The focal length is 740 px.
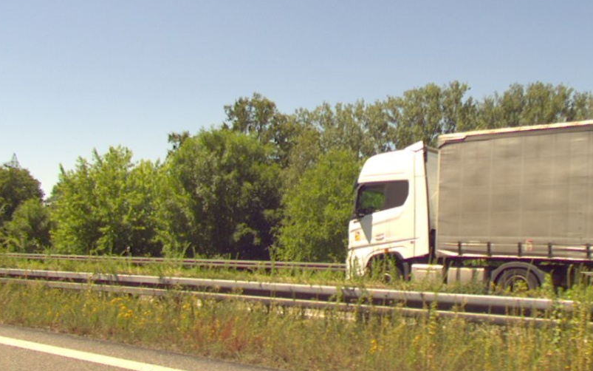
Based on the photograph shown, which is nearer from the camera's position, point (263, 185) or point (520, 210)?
point (520, 210)

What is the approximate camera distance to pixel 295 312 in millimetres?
9585

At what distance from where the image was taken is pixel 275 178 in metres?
47.4

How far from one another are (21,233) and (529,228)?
6202cm

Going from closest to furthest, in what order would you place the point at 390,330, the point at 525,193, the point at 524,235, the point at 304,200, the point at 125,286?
the point at 390,330
the point at 125,286
the point at 524,235
the point at 525,193
the point at 304,200

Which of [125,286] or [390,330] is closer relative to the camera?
[390,330]

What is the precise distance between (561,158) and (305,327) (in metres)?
8.79

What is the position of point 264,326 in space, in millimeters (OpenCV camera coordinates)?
(-414, 1808, 9686)

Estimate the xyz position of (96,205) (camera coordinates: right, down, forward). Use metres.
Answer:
(-15.00, 1.47, 55.46)

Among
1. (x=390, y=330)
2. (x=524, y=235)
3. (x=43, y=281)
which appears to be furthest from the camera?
(x=524, y=235)

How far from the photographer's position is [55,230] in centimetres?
6444

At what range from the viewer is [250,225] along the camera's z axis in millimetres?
47792

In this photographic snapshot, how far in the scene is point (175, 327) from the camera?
11.1 meters

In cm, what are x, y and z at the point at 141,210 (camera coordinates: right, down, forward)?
(-1134, 177, 5401)

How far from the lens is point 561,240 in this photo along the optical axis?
613 inches

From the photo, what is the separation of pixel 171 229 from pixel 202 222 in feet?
7.29

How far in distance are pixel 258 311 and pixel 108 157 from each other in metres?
50.6

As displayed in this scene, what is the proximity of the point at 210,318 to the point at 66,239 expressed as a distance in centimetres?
5022

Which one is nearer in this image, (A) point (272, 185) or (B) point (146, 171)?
(A) point (272, 185)

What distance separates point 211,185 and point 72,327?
3656 cm

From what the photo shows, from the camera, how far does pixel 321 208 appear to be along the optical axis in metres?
41.0

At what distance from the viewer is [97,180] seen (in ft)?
185

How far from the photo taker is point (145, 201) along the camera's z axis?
175 ft
